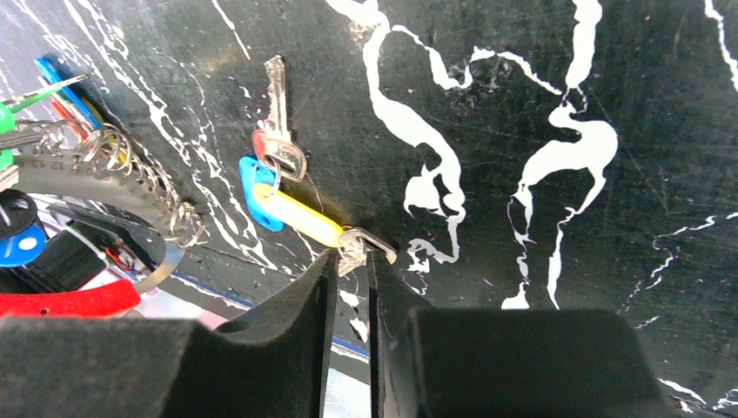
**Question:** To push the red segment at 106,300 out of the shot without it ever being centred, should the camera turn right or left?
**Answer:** right

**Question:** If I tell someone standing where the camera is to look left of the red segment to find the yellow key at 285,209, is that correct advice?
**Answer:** no

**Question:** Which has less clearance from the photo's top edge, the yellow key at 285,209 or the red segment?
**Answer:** the yellow key

